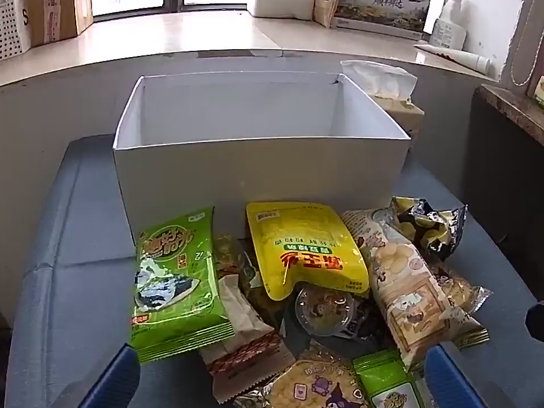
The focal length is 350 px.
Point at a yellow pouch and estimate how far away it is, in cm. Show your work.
Location: (305, 249)
Endpoints: (255, 252), (356, 245)
Size in the image = √((356 − 255)² + (252 − 245)²) = 101 px
Physical size ≈ 8.4 cm
Depth = focal length × physical size ÷ size in the image = 350 × 8.4 ÷ 101 = 29.1 cm
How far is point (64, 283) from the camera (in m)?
0.300
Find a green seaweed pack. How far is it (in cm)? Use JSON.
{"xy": [175, 283], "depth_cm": 25.7}
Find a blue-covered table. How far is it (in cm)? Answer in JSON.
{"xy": [77, 306], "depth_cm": 28.6}
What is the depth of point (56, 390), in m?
0.225
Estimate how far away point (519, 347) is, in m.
0.300
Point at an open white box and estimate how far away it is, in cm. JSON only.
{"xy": [260, 170], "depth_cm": 31.4}
